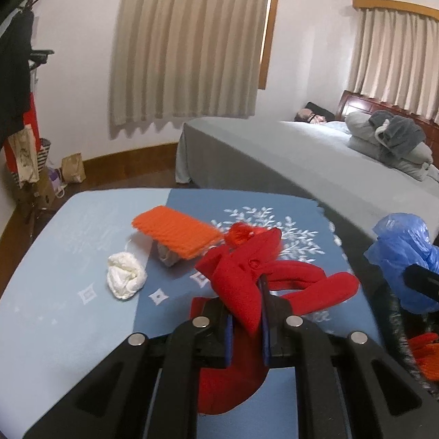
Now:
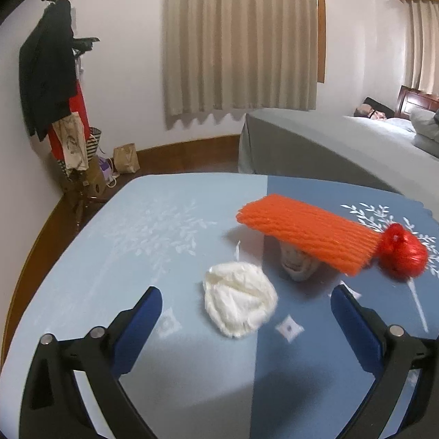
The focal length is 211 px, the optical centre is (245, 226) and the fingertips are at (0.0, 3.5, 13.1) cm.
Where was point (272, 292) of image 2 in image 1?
[139, 269]
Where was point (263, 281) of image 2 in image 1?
[133, 262]
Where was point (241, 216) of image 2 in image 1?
[134, 223]
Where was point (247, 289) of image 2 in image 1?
[123, 266]
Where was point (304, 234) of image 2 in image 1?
[162, 233]
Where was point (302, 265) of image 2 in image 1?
[166, 254]
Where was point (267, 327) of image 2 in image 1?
[144, 295]
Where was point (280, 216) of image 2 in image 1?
[154, 222]
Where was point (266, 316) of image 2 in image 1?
[137, 284]
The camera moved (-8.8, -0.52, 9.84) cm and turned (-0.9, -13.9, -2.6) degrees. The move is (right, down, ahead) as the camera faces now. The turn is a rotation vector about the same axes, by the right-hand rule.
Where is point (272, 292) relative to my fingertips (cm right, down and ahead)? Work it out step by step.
Same point in image 1: (139, 269)
Lens distortion: too large to triangulate
Depth by eye ≈ 14.3 cm
Right of the camera = (x − centre x) × depth ÷ focal length = (272 − 245) × 14.3 ÷ 211 = 1.8 cm
Down from the camera = (y − centre y) × depth ÷ focal length = (292 − 226) × 14.3 ÷ 211 = 4.5 cm
From the fingertips = (right, down, depth) − fingertips = (1.8, 4.5, 14.3) − (0.0, 3.5, 13.1) = (1.8, 1.0, 1.2) cm
If I closed now, would that point be between the fingertips? maybe
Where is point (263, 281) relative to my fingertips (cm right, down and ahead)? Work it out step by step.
Same point in image 1: (133, 262)
Lens distortion: too large to triangulate
Depth by eye ≈ 14.3 cm
Right of the camera = (x − centre x) × depth ÷ focal length = (263 − 245) × 14.3 ÷ 211 = 1.2 cm
Down from the camera = (y − centre y) × depth ÷ focal length = (281 − 226) × 14.3 ÷ 211 = 3.7 cm
From the fingertips = (right, down, depth) − fingertips = (1.2, 3.7, 14.3) − (0.0, 3.5, 13.1) = (1.2, 0.2, 1.2) cm
If I closed now, would that point be between the fingertips? maybe
